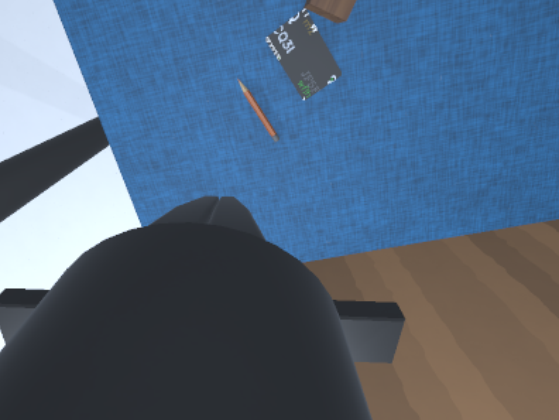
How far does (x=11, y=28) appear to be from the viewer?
921 mm

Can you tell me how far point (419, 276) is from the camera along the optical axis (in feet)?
2.790

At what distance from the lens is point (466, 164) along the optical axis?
0.464 meters

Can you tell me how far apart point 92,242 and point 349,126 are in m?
1.243

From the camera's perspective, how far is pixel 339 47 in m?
0.381

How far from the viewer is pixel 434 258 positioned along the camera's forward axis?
90.1 centimetres

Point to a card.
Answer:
[304,54]

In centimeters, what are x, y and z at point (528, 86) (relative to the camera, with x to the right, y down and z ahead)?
(29.3, -15.0, 42.4)

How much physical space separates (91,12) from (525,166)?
0.572 m

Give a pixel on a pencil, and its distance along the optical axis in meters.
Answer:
(259, 112), 0.399 meters

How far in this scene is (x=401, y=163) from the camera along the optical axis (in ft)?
1.492

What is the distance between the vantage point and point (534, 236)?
3.005 ft

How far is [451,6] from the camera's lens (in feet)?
1.227

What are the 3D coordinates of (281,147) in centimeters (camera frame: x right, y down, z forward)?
(-0.1, -8.3, 43.0)
